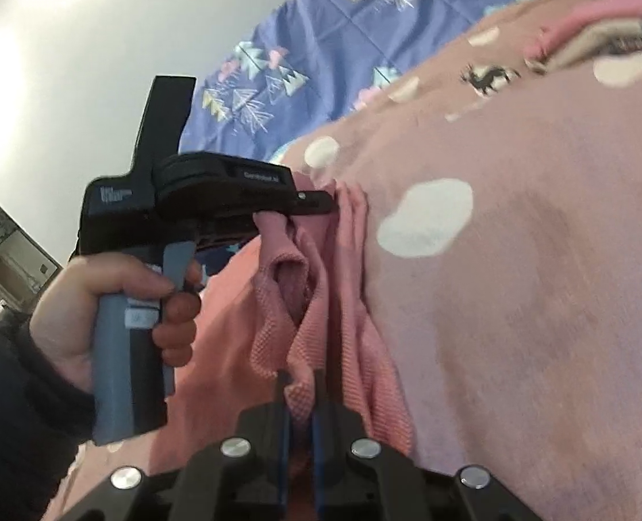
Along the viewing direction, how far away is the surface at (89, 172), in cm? I'd say 141.7 cm.
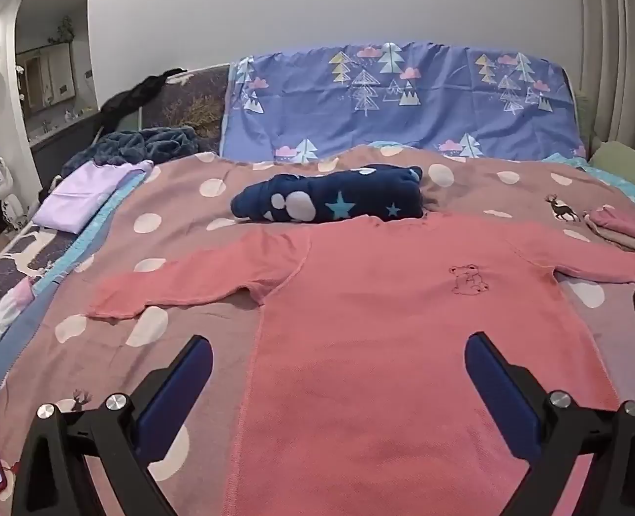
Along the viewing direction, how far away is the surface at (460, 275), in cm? I'd say 36.3 cm.
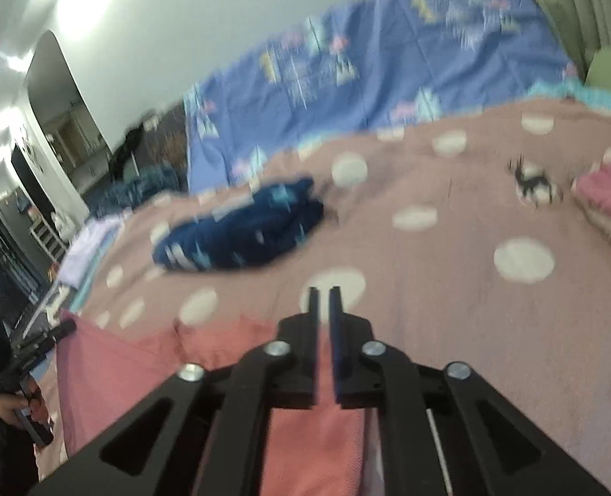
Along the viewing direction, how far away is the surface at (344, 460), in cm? I'd say 14.5 cm.
